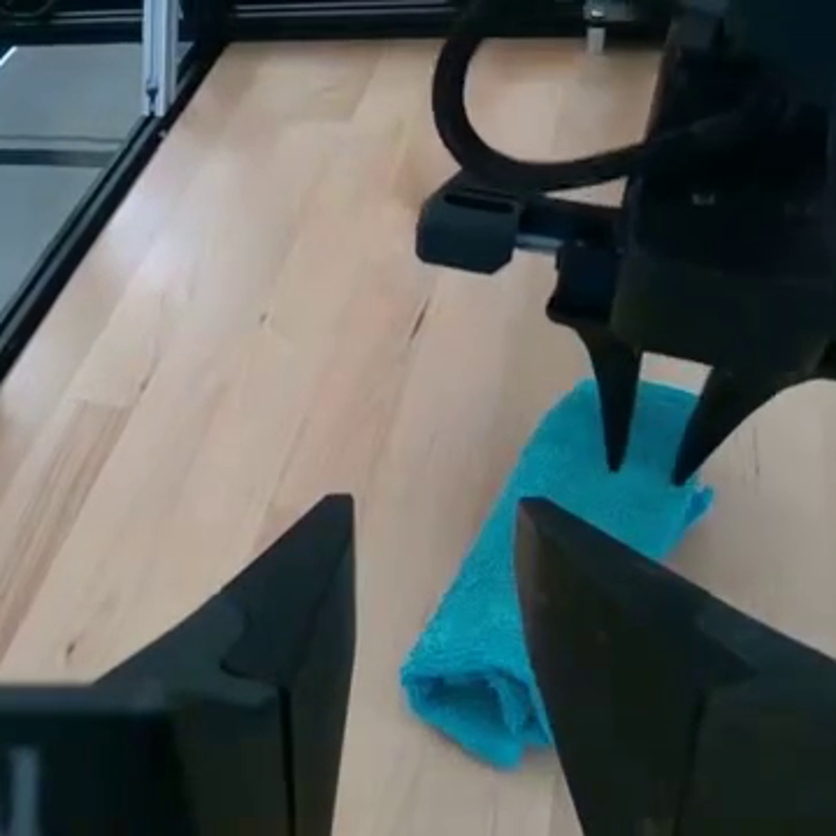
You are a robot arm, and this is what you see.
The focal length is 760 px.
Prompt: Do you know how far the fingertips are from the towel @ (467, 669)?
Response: 7.1 inches.

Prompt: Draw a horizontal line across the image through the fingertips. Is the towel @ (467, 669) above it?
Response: No.

